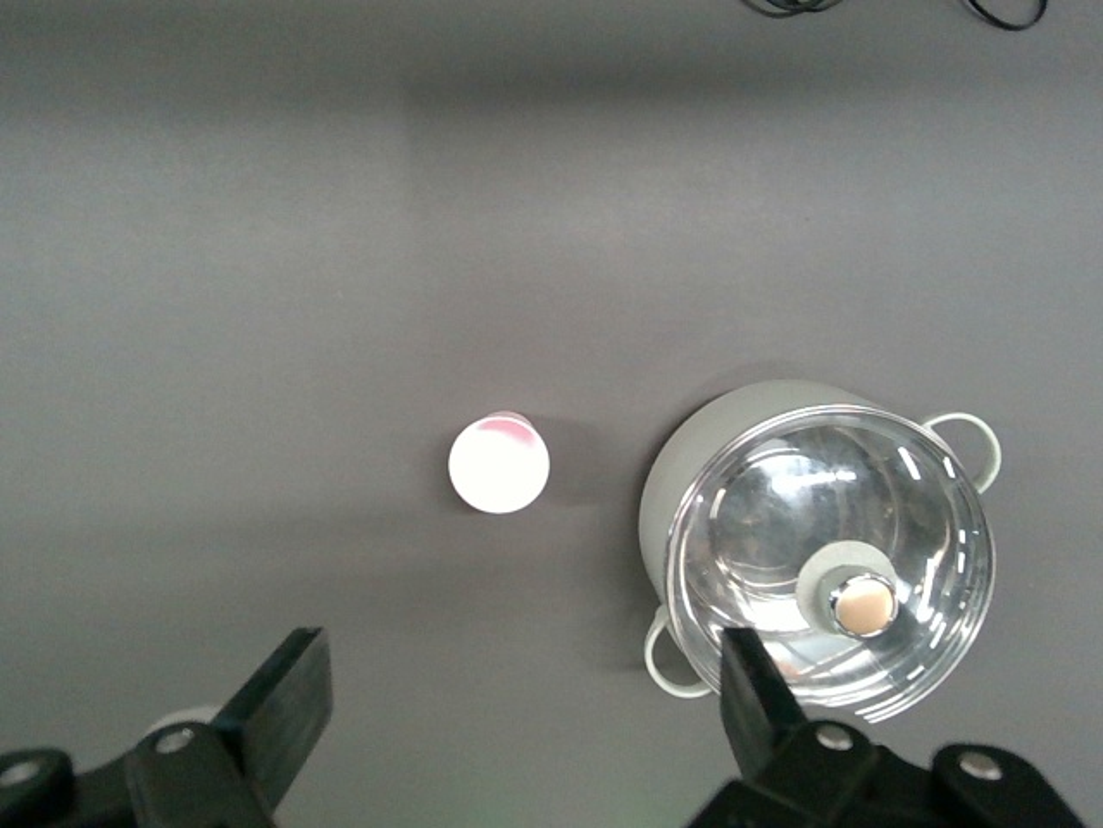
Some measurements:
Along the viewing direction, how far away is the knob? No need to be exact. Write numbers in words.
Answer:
forty-two centimetres
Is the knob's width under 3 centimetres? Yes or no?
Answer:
no
